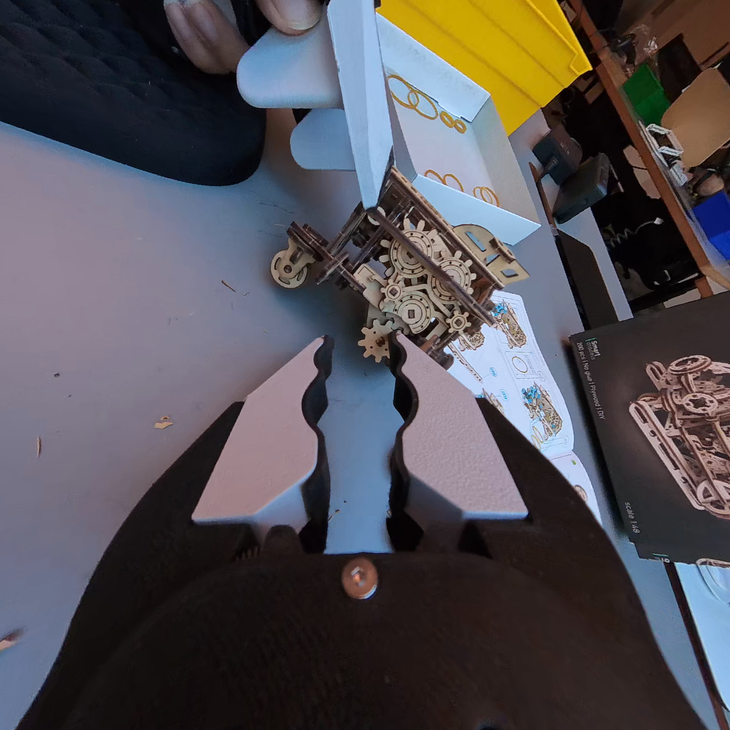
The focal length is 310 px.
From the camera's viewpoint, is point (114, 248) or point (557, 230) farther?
point (557, 230)

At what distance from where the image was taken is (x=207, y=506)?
6.5 cm

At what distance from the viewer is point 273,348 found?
162mm

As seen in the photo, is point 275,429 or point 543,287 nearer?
point 275,429

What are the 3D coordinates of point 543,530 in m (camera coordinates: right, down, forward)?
(0.035, 0.033, 0.060)

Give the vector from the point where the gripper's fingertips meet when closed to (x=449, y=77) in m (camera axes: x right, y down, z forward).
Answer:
(0.092, -0.295, 0.175)

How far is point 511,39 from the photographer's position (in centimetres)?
30.7

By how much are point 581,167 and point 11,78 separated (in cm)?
61.6

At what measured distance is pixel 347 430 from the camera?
16.8 centimetres

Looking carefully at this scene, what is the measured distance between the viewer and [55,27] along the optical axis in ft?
0.45

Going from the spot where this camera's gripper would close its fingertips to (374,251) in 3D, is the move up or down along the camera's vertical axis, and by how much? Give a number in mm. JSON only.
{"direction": "up", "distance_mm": 40}

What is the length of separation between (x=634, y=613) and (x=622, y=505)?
0.29m

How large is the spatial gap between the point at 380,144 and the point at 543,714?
0.506 ft

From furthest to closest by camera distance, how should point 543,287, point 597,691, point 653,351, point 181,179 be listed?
point 543,287, point 653,351, point 181,179, point 597,691

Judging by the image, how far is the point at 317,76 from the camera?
11.8 centimetres

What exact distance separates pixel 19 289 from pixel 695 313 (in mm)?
428

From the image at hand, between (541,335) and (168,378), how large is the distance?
0.32 meters

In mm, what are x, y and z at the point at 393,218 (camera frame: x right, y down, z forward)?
(13, -66, 137)

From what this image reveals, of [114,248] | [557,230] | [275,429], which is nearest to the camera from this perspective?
[275,429]

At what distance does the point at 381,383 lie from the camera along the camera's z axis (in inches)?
7.50

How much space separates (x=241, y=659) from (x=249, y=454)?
4.1 centimetres

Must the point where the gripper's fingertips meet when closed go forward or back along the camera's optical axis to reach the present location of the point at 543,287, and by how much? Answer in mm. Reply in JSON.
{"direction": "forward", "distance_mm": 191}

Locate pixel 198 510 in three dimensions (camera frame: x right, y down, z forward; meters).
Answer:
(-0.035, 0.031, 0.064)

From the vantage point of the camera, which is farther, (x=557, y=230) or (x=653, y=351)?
(x=557, y=230)

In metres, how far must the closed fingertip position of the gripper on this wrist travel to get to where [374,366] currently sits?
0.04

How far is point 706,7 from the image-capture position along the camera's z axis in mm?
4026

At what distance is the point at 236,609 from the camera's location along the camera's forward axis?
0.05 meters
